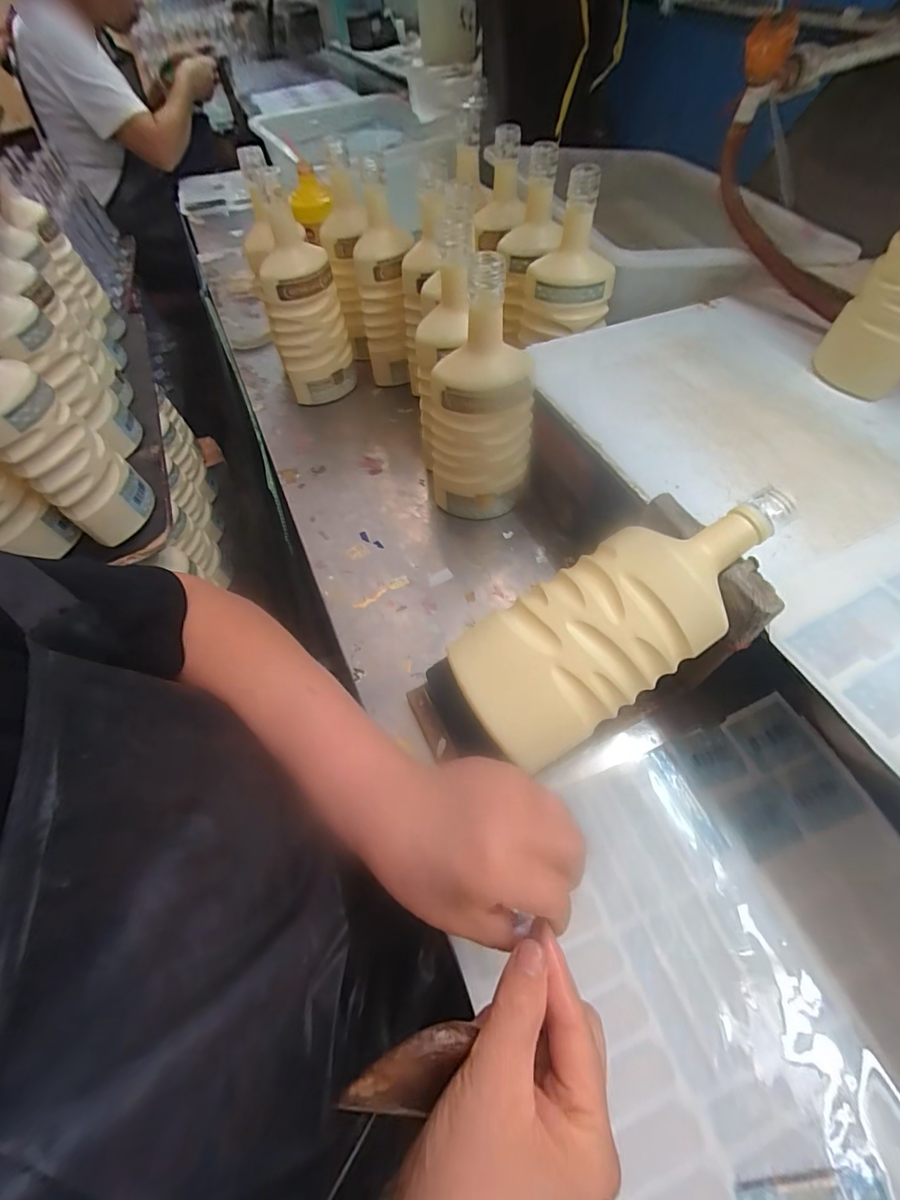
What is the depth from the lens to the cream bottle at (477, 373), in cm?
45.4
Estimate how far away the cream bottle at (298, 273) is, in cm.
59.5
